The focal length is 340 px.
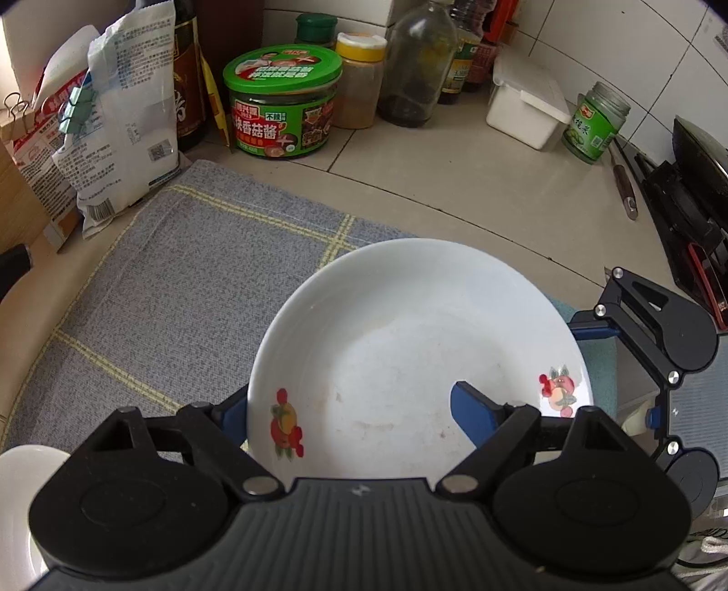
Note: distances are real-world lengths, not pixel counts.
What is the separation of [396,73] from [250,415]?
32.9cm

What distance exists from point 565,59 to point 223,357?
82.3 cm

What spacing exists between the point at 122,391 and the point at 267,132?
8.76 inches

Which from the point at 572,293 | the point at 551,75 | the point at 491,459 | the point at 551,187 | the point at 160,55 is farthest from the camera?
the point at 551,75

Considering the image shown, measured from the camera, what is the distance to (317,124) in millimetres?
261

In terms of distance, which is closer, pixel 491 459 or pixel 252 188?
pixel 491 459

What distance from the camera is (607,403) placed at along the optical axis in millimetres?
214

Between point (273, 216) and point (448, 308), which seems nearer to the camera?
point (448, 308)

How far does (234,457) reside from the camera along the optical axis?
69 millimetres

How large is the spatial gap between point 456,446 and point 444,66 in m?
0.336

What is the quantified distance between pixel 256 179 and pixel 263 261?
0.266ft

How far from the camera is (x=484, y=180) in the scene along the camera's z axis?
1.030ft

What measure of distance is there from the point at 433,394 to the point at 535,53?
2.491ft

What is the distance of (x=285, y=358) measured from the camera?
0.454ft

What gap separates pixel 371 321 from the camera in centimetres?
16.6

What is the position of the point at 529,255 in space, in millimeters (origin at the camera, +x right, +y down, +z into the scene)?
(151, -43, 274)

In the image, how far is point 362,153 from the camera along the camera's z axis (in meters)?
0.300

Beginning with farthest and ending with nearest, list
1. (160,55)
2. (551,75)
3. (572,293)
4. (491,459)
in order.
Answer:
(551,75), (572,293), (160,55), (491,459)

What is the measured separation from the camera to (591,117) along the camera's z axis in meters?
0.348

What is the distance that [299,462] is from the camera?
0.130 metres

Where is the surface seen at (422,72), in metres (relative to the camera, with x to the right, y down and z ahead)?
(0.062, -0.232, 0.279)

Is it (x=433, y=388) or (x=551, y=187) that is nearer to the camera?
(x=433, y=388)

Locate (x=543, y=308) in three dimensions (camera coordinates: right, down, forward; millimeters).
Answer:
(99, 2, 165)
